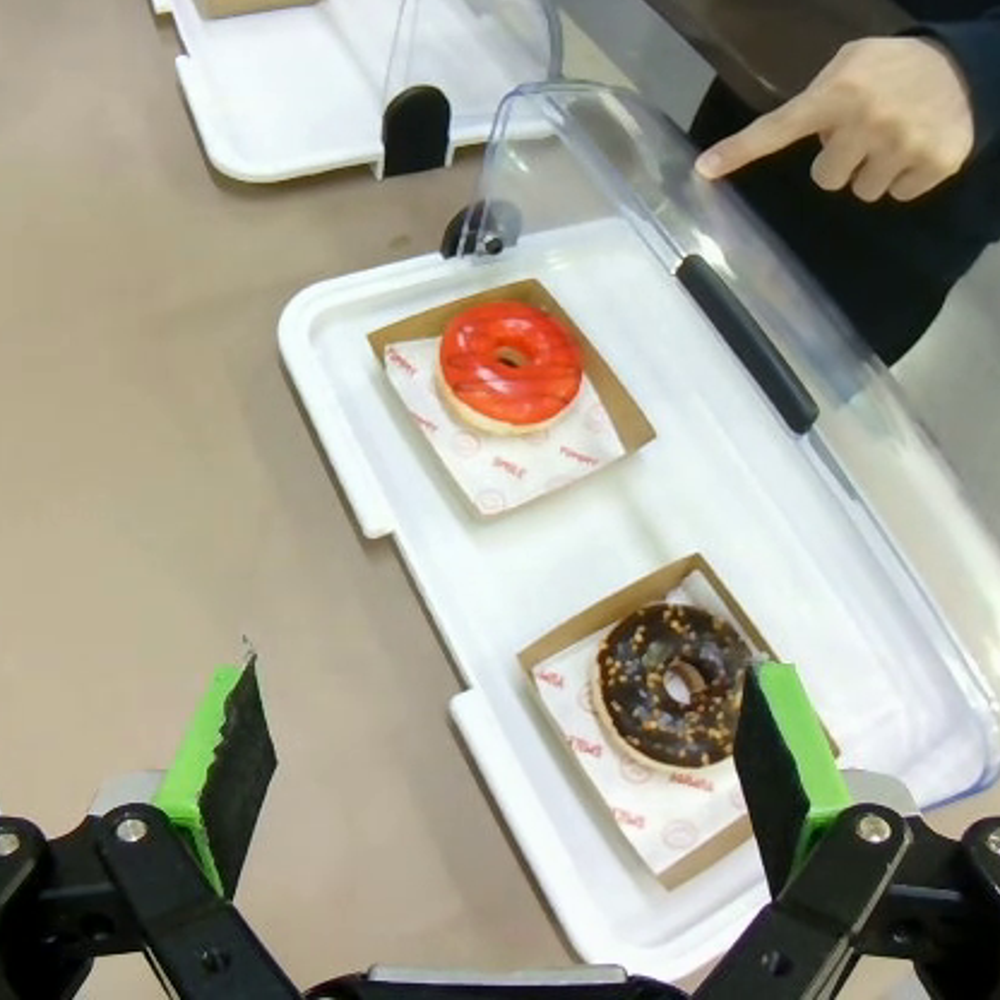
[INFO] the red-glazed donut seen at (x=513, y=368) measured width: 89 mm.
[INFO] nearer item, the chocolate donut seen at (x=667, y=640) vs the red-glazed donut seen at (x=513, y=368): The chocolate donut.
